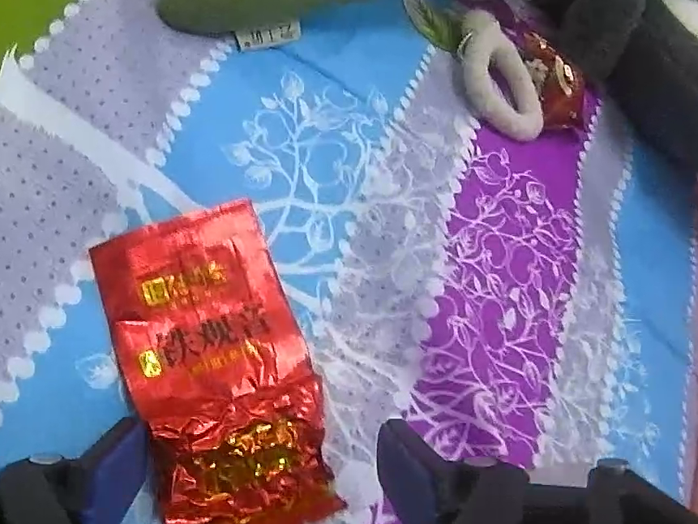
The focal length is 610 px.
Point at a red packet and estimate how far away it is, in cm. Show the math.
Position in the image: (213, 357)
Endpoints: (135, 406), (308, 356)
Apparent size = sqrt((308 - 135)^2 + (406 - 356)^2) = 180 px
True size: about 5.4 cm
Depth = focal length * true size / apparent size = 610 * 5.4 / 180 = 18.3 cm
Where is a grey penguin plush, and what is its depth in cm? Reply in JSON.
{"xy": [677, 61], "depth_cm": 29.9}
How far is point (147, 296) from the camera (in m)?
0.18
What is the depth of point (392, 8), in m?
0.30
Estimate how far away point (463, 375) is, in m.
0.21
